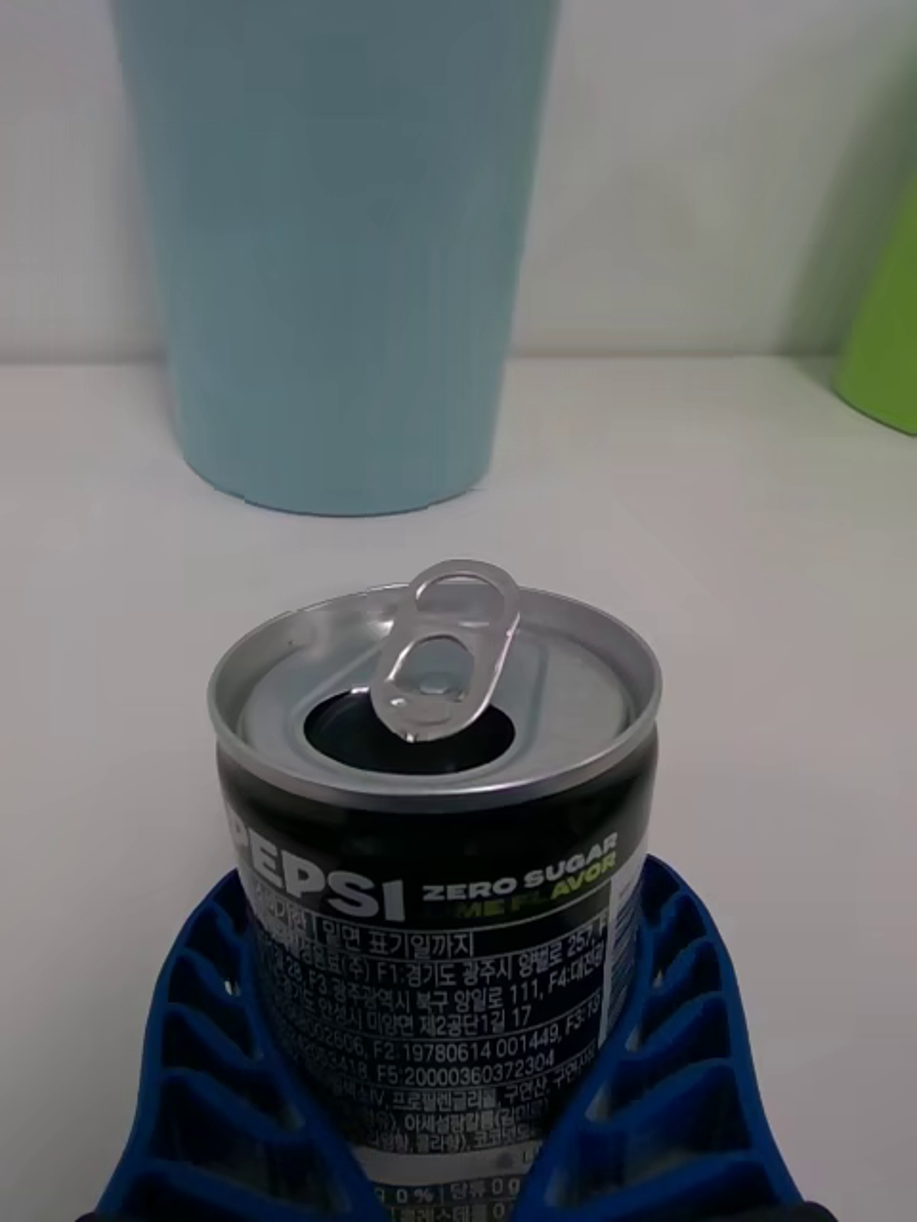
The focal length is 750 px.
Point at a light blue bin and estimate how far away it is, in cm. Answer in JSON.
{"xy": [335, 231], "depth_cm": 24.4}
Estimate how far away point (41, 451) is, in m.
0.34
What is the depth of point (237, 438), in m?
0.30
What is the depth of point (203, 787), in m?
0.19
